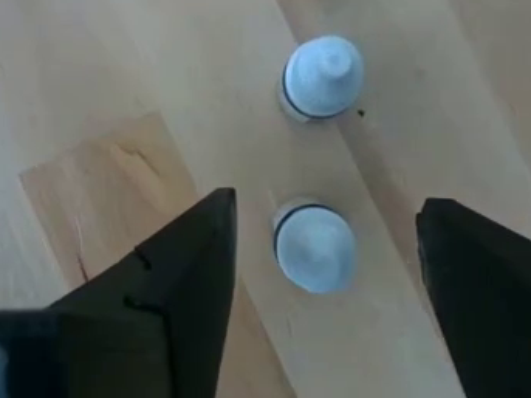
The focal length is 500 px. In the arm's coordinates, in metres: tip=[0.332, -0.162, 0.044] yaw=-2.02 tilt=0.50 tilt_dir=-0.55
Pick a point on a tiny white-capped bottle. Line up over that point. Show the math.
Tiny white-capped bottle: at (311, 231)
Spot straight below the gripper: (333, 212)
Gap right in the image ≈ -0.005 m
Gap up in the image ≈ -0.004 m
Image right, in the arm's axes = (cos(yaw), sin(yaw)) = (cos(-2.02), sin(-2.02)) = (-0.434, -0.901)
Image up, in the arm's axes = (-sin(yaw), cos(yaw)) = (0.901, -0.434)
Move = gap right × image right + gap up × image up = -0.005 × (-0.434, -0.901) + (-0.004) × (0.901, -0.434) = (-0.001, 0.006) m
Goal = tip + move = (0.332, -0.162) + (-0.001, 0.006) = (0.331, -0.156) m
Distance to move = √((-0.001)² + 0.006²) = 0.006 m
Lined up before moving (within 0.02 m)? 0.006 < 0.02, so yes
